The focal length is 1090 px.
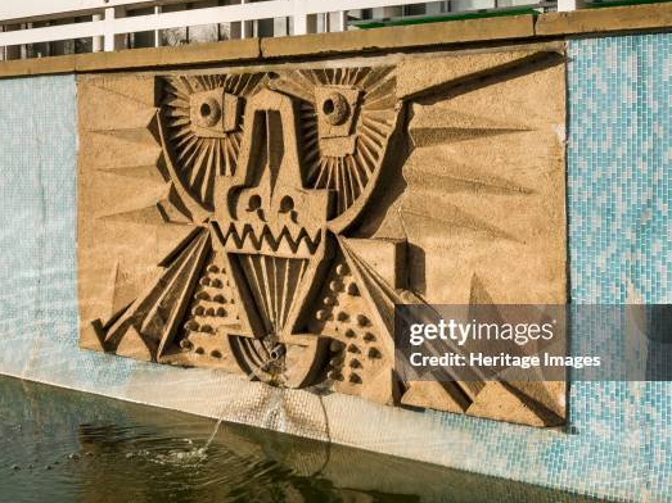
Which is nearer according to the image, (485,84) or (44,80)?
(485,84)

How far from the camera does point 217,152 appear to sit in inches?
288

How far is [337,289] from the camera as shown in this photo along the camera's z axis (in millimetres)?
6712

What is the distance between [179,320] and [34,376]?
5.97 feet

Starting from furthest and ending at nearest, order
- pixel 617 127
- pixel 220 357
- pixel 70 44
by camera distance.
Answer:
pixel 70 44
pixel 220 357
pixel 617 127

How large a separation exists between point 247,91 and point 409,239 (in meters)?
1.59

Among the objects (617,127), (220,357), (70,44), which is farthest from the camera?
(70,44)

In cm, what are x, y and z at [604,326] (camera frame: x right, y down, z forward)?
(139, 39, 568)

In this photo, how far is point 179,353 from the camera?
762 centimetres

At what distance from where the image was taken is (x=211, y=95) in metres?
7.29

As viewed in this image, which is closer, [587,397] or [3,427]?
[587,397]

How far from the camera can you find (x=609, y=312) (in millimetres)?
5657

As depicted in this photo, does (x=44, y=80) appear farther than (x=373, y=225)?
Yes

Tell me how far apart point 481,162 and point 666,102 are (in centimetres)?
105

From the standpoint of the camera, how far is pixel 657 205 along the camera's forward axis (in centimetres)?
550

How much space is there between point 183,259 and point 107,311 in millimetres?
918

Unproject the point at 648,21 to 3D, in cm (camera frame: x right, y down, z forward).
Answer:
(154, -114, 541)

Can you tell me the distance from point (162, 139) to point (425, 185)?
2.21m

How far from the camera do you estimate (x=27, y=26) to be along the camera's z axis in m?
13.7

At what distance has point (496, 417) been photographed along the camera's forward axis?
5941 mm

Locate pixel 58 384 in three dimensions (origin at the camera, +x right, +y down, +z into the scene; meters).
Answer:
(-2.16, 1.04, 8.50)

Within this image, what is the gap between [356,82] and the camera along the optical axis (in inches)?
258

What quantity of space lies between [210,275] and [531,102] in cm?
266
